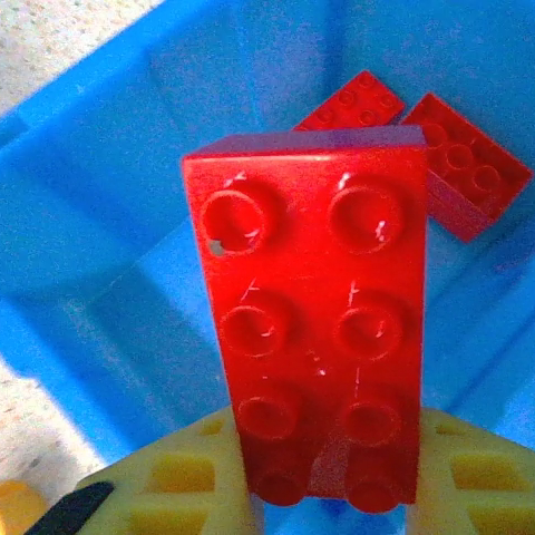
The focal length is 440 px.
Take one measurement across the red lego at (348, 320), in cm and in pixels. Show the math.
Physical size ≈ 2.9 cm
Endpoints: (217, 328), (422, 317)
Size in the image = √((422 - 217)² + (328 - 317)²) = 205 px
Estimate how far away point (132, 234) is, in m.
0.21
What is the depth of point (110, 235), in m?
0.20
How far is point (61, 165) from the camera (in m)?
0.15
